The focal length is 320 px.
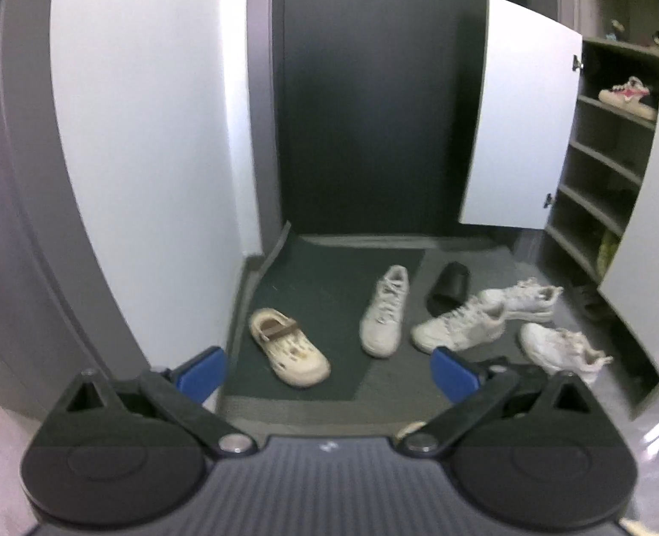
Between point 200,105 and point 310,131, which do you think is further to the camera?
point 310,131

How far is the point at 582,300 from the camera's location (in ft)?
2.933

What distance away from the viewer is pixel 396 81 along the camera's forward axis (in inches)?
35.94

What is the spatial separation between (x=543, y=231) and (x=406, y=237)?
0.567 meters

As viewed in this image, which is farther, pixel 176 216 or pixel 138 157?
pixel 176 216

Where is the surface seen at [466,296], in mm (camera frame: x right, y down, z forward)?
(422, 87, 914)

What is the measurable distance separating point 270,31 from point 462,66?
661mm

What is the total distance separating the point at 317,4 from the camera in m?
0.751

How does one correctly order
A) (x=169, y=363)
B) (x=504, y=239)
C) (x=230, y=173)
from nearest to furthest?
(x=169, y=363) < (x=230, y=173) < (x=504, y=239)

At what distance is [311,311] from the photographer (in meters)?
0.895

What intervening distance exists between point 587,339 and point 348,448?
1.150m

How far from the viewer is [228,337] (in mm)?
739

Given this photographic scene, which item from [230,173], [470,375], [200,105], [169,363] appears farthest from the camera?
[230,173]

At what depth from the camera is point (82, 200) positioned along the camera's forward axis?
22.4 centimetres

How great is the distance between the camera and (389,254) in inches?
44.70

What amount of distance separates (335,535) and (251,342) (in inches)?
31.32

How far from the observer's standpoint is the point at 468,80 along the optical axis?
0.904 meters

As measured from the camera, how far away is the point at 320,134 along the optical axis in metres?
1.009

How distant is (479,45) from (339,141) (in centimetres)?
64.1

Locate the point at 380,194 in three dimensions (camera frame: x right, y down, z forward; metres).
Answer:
(0.187, -0.272, 1.144)

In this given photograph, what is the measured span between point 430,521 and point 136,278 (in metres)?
0.395

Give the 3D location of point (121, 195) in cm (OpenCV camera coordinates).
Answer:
(-23.8, -8.4, 30.2)

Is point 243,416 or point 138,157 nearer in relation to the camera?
point 138,157
